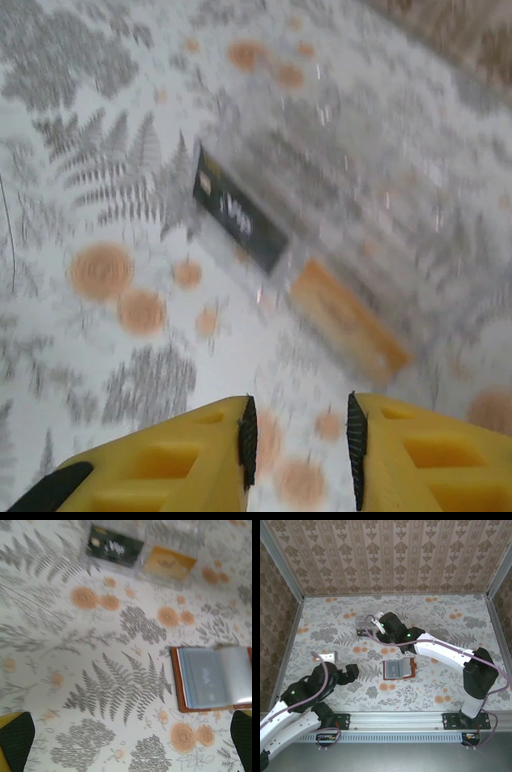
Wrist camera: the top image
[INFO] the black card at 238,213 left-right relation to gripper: Left.
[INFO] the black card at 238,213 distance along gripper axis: 195 millimeters.
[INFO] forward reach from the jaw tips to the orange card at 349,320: 149 millimeters.
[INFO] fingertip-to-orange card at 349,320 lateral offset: 32 millimeters right.
